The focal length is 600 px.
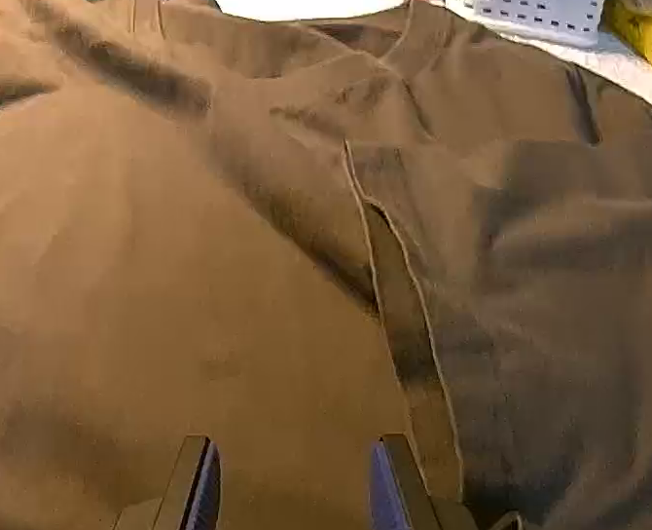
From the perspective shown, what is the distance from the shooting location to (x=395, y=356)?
0.579 ft

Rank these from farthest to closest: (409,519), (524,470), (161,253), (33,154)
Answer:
(33,154) → (161,253) → (524,470) → (409,519)

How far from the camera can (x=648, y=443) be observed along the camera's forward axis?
6.06 inches

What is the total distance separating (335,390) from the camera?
0.175 m

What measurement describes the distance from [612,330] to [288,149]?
132 mm

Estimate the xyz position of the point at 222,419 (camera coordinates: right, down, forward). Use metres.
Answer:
(-0.030, 0.044, 0.167)

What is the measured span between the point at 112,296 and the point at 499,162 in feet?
0.503

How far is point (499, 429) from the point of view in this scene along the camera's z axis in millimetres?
153

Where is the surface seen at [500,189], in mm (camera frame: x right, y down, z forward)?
(65, -28, 217)

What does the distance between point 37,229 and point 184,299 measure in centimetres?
7.2

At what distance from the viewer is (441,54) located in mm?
299

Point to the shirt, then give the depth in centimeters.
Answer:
(67, 263), 20.2 centimeters

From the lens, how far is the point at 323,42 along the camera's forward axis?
0.922 ft

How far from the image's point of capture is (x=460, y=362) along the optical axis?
165mm

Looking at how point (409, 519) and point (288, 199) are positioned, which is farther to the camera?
point (288, 199)

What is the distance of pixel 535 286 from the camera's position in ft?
0.624

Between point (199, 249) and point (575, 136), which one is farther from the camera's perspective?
point (575, 136)

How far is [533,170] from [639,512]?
0.448ft
